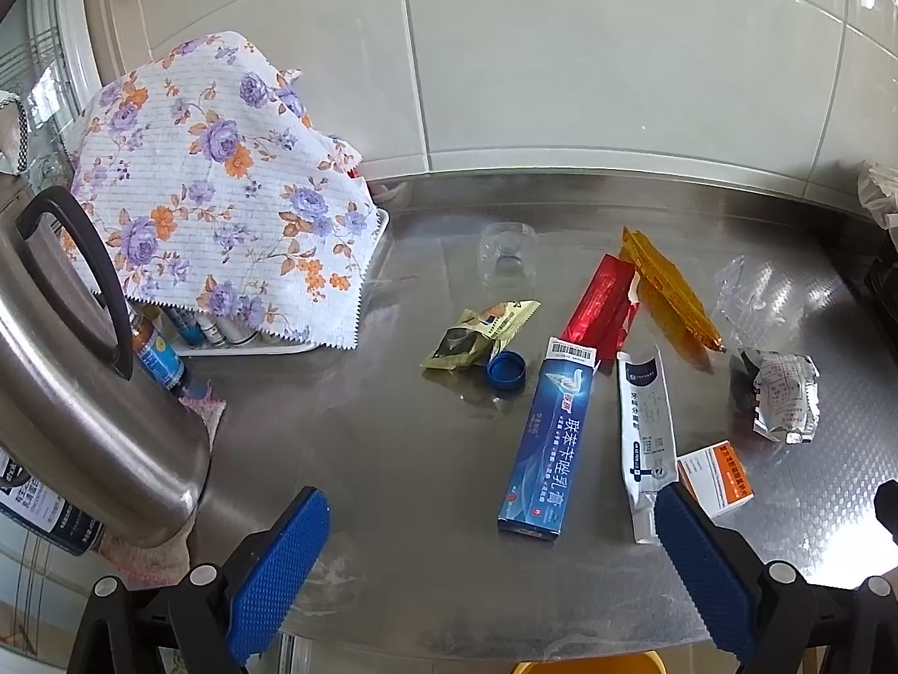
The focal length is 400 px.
(1) Camera stays still; the red wrapper located at (603,310) moves. Right or left to be horizontally centred?
Solution: left
(2) Left or right: which way does the blue toothpaste box located at (548,441) travel to reach the floral cloth located at (219,193) in this shot?
Solution: left
(3) Considering only horizontal position, should the orange-white pill box located at (718,478) be moved right or left to be centred in the frame?
Solution: left
(4) Which way does the orange-white pill box located at (718,478) need to move relative to the camera to reach the red wrapper located at (603,310), farther or closer?
Solution: farther
